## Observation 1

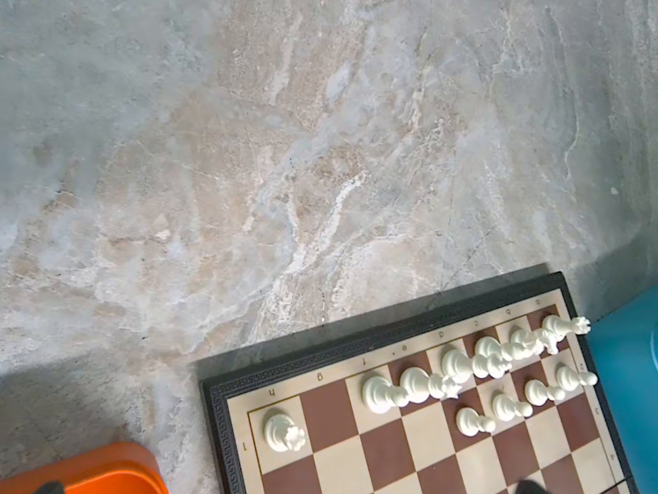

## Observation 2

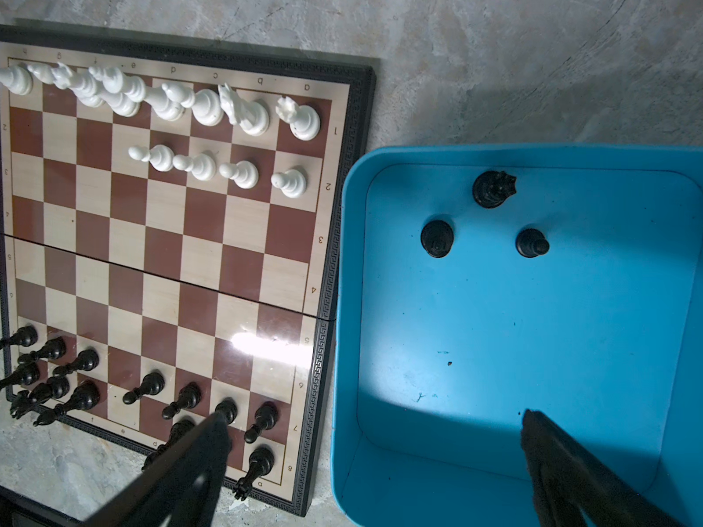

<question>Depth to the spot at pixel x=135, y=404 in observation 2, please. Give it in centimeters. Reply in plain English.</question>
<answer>I'd say 25 centimetres.</answer>
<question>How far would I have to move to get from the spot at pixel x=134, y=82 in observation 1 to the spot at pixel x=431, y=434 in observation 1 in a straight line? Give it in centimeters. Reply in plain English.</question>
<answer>Looks like 28 centimetres.</answer>
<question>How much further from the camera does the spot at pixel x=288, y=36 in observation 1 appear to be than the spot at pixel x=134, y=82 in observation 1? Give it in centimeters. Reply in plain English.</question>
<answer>Depth difference is 6 centimetres.</answer>
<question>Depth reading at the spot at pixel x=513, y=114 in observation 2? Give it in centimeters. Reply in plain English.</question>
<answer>Somewhere near 16 centimetres.</answer>
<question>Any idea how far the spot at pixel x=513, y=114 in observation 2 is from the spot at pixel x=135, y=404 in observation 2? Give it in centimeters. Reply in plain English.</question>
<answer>Around 33 centimetres, point to point.</answer>
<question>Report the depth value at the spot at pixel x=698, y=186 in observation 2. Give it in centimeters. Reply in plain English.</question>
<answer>Roughly 14 centimetres from the viewpoint.</answer>
